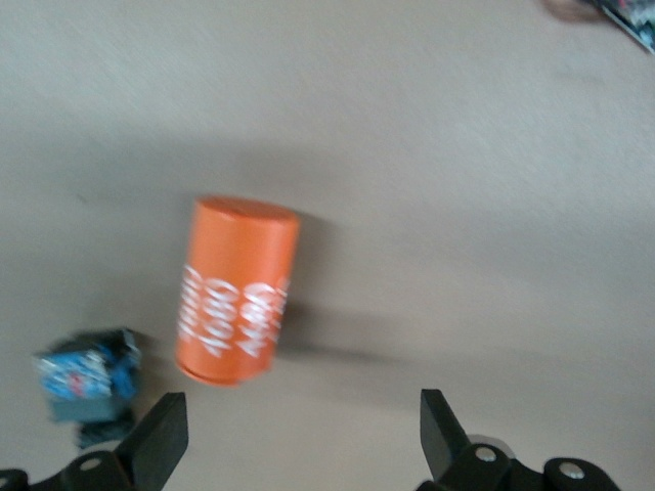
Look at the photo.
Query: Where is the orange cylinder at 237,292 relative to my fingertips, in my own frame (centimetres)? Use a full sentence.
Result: In the tool frame, the orange cylinder at 237,292 is offset from the fingertips by 2.9 cm to the left, 4.4 cm up and 0.9 cm forward.
